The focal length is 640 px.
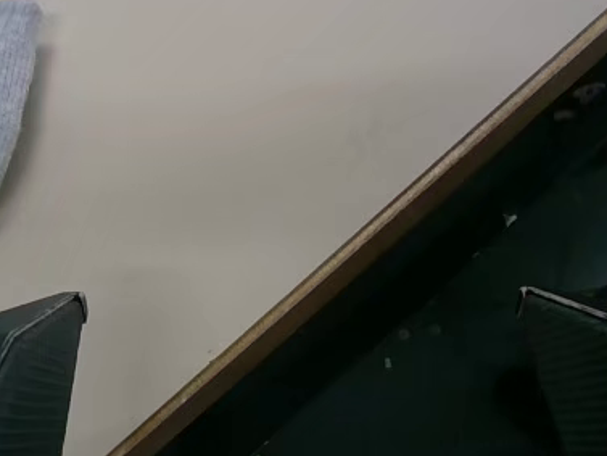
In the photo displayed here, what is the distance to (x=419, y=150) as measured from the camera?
13.6 cm

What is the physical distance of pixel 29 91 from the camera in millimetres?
150

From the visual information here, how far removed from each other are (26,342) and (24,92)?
0.09 metres

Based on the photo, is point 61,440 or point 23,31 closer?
point 61,440

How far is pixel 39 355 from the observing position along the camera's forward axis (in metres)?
0.07

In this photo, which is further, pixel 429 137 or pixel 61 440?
pixel 429 137

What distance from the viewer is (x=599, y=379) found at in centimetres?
8.4

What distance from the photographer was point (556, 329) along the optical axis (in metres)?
0.10

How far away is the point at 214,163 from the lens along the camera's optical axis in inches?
5.49

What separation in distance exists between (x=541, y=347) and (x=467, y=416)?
750mm

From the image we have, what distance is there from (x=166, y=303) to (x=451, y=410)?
0.74 m

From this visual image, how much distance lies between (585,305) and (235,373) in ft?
0.21

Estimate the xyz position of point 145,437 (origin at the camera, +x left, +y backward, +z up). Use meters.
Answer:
(0.030, -0.117, -0.040)

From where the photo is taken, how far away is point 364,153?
0.14 meters

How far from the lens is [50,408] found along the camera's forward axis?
0.08m

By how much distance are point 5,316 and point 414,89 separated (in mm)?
98

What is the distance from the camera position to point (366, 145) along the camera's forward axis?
13.9 cm

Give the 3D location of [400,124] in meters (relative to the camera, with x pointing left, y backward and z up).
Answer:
(-0.020, -0.139, 0.022)

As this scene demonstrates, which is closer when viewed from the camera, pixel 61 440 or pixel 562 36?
pixel 61 440

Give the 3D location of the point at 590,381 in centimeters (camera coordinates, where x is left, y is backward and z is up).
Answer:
(-3.7, -8.6, -2.0)

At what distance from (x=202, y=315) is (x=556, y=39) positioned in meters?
0.10
